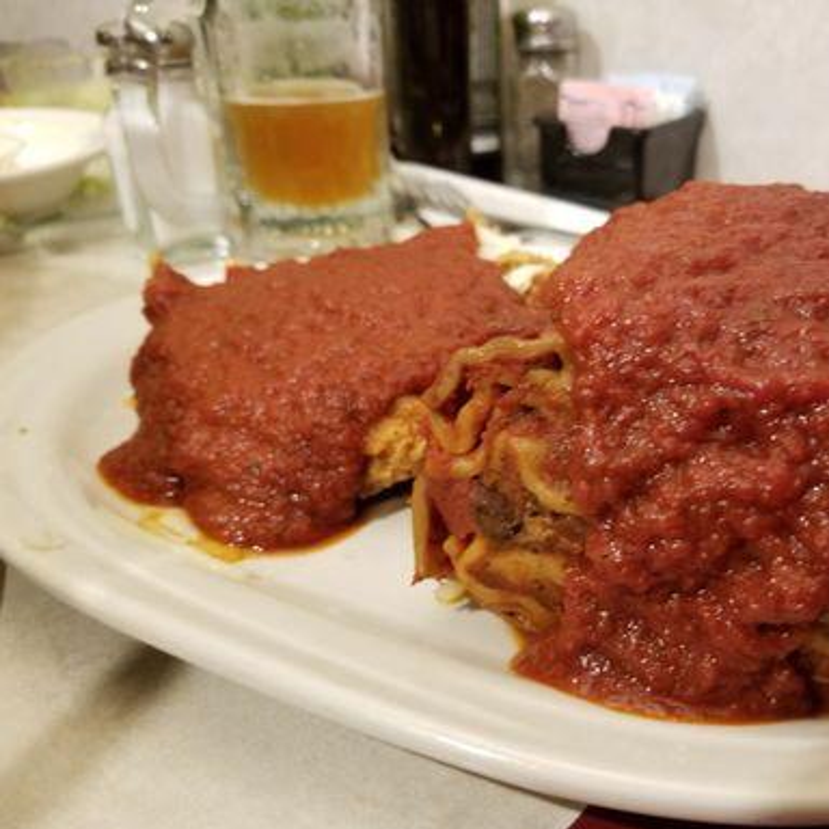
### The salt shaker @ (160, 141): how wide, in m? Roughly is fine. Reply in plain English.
The true width of the salt shaker @ (160, 141) is 0.05m.

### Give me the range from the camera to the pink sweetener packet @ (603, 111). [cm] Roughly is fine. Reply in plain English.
The z-distance from the camera to the pink sweetener packet @ (603, 111) is 77cm.

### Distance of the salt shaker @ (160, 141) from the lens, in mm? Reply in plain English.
The salt shaker @ (160, 141) appears at a camera distance of 750mm.

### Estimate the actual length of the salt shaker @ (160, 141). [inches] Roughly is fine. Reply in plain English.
A ruler laid along the salt shaker @ (160, 141) would read about 5in.

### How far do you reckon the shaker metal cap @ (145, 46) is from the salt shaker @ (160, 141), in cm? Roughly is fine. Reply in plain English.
A string stretched from the shaker metal cap @ (145, 46) to the salt shaker @ (160, 141) would measure 4cm.

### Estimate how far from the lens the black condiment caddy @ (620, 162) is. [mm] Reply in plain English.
The black condiment caddy @ (620, 162) lies at roughly 777mm from the camera.

